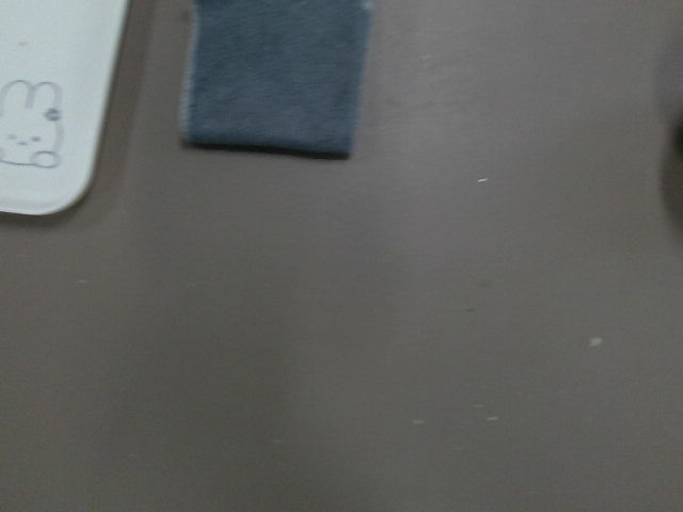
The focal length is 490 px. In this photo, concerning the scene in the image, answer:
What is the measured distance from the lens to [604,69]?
33.7 cm

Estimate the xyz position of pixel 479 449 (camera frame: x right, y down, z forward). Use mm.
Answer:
(84, 120, 303)

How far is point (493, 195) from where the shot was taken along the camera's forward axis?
12.74 inches

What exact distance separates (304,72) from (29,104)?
7.40 inches

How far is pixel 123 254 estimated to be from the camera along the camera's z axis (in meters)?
0.319

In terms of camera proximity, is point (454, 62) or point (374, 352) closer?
point (374, 352)

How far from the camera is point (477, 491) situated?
0.982 feet

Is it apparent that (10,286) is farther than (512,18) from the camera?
No

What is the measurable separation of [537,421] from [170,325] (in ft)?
0.779

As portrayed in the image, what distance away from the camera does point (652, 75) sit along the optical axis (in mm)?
337

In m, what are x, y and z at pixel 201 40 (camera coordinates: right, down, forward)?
(-0.094, -0.143, 0.328)

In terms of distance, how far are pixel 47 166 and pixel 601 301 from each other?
0.371m

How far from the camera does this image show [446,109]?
331 millimetres

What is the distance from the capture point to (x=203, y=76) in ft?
1.064

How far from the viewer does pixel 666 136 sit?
33.1 cm

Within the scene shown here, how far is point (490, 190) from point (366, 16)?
0.465ft

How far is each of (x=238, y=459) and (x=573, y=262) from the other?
0.805ft

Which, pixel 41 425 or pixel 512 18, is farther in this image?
pixel 512 18

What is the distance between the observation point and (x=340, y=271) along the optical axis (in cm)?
31.7

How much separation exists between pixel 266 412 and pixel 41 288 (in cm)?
16.5

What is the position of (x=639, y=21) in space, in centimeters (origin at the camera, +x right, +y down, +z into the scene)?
(20.7, -16.2, 34.1)
